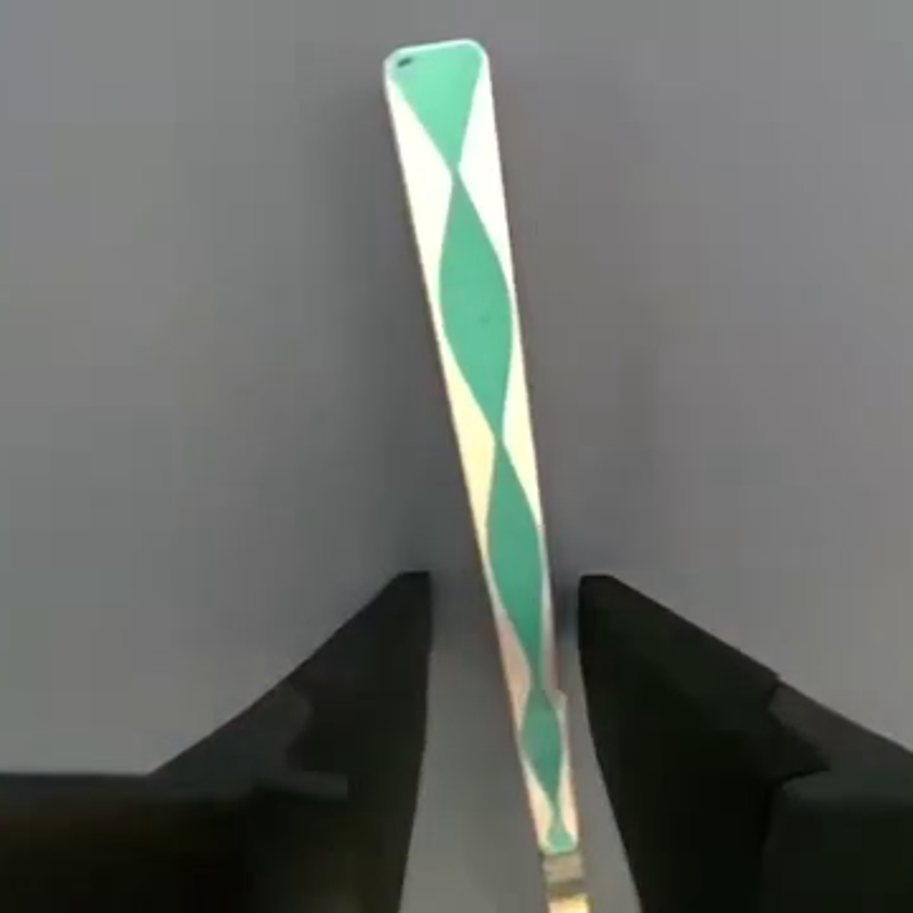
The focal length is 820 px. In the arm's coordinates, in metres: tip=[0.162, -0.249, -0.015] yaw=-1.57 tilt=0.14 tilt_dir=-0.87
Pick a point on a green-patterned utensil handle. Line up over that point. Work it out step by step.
Green-patterned utensil handle: at (480, 381)
Going straight down, the gripper lands at: (499, 607)
Gap right in the picture ≈ -0.006 m
Gap up in the picture ≈ 0.033 m
Picture right, in the arm's axes = (cos(yaw), sin(yaw)) = (cos(-1.57), sin(-1.57)) = (0.001, -1.000)
Picture up, in the arm's axes = (-sin(yaw), cos(yaw)) = (1.000, 0.001)
Move = gap right × picture right + gap up × picture up = -0.006 × (0.001, -1.000) + 0.033 × (1.000, 0.001) = (0.033, 0.006) m
Goal = tip + move = (0.162, -0.249) + (0.033, 0.006) = (0.195, -0.243) m
Length of the move = √(0.033² + 0.006²) = 0.034 m
Lined up to begin with (within 0.02 m)? 0.034 ≥ 0.02, so no
